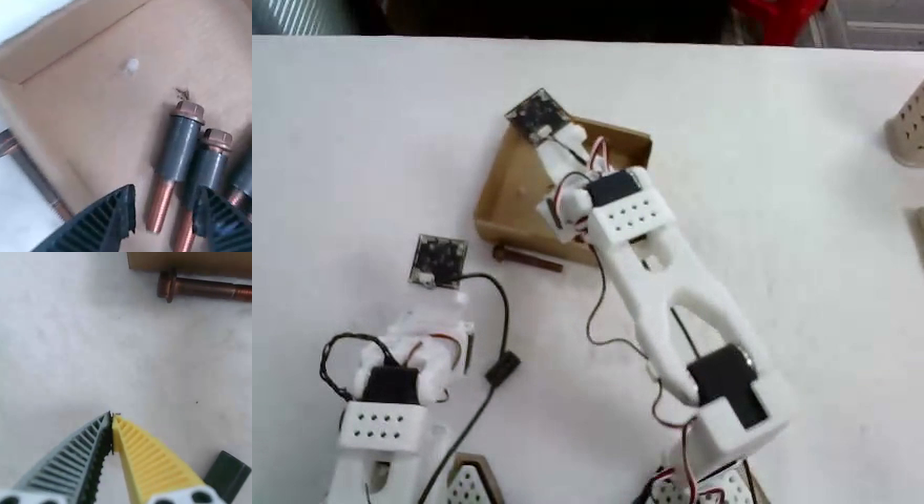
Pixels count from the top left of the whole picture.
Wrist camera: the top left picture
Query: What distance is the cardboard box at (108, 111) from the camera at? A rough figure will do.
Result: I'd estimate 20cm.
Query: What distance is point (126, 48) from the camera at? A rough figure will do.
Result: I'd estimate 21cm.
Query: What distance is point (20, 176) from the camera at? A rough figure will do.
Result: I'd estimate 20cm.
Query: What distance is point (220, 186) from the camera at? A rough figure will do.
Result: I'd estimate 20cm.
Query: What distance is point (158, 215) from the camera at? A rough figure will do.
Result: I'd estimate 19cm.
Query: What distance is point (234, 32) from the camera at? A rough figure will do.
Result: I'd estimate 21cm.
